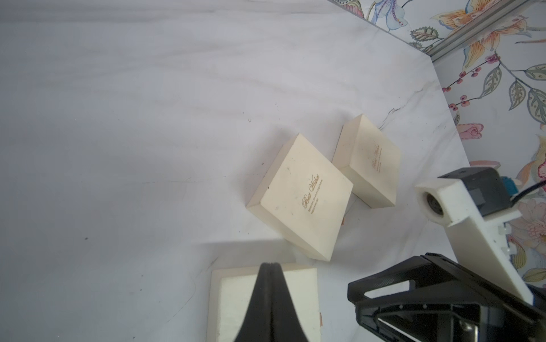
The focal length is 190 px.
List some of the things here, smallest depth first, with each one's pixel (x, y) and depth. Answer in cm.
1. cream gift box: [231, 290]; 14.0 cm
2. cream gift box: [302, 196]; 19.1 cm
3. cream gift box: [363, 154]; 25.4 cm

